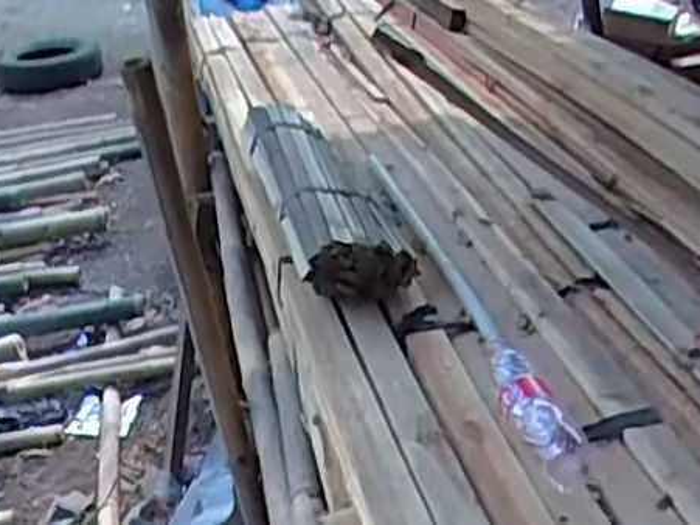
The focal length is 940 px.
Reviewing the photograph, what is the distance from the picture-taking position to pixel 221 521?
2.098 meters

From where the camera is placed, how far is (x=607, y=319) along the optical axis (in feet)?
3.956

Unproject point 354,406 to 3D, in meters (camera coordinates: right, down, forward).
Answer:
(0.005, 0.160, 1.044)

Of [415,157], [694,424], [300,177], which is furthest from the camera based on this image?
[415,157]

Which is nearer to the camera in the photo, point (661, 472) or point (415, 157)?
point (661, 472)

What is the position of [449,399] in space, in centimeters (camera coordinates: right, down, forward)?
(11.1, 15.4, 105.0)

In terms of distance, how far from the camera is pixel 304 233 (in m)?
1.237

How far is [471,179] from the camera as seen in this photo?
1606 millimetres

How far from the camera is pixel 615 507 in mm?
909

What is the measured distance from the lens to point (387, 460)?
0.948 metres

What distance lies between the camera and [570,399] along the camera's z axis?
1.047 m

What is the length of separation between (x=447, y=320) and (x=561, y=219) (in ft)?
1.181

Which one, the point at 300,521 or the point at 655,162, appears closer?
the point at 300,521

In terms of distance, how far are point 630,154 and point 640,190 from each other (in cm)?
11.1

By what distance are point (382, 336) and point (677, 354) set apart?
1.158 ft

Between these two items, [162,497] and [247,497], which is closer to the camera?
[247,497]

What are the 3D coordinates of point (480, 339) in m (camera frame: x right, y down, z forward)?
(0.162, 0.095, 1.168)

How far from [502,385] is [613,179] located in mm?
805

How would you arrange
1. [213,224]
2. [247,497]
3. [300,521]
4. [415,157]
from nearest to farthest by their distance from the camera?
1. [300,521]
2. [247,497]
3. [415,157]
4. [213,224]

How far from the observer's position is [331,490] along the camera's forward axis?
1.084 m

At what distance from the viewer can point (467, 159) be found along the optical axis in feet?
5.546

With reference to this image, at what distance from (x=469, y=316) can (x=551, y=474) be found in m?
0.318

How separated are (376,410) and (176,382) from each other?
66.40 inches
